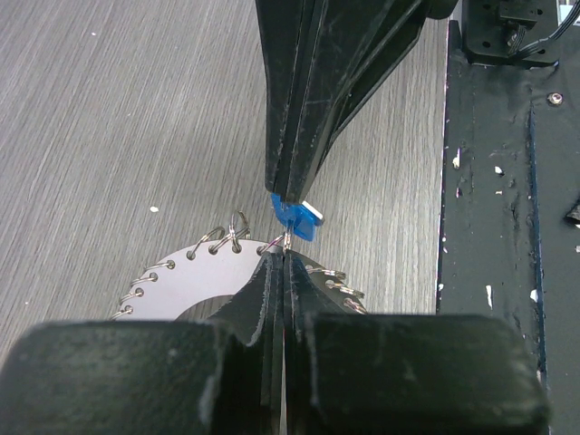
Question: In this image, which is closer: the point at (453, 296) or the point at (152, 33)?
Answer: the point at (453, 296)

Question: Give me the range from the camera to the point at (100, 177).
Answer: 24.9 centimetres

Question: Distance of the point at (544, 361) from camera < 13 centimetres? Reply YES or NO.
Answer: NO

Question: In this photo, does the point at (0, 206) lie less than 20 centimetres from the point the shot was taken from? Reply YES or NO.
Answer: NO

